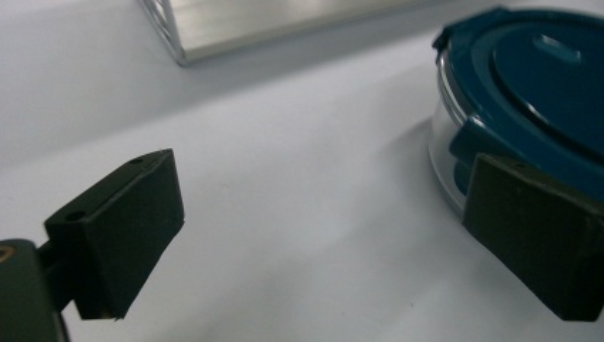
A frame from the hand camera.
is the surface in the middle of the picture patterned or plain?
plain, with soft shadows
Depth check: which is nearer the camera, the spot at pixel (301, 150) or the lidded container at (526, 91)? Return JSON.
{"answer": "lidded container at (526, 91)"}
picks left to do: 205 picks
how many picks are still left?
there are 205 picks left to do.
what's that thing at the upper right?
it looks like a round clear container with a dark blue lid.
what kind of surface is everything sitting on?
a plain white surface
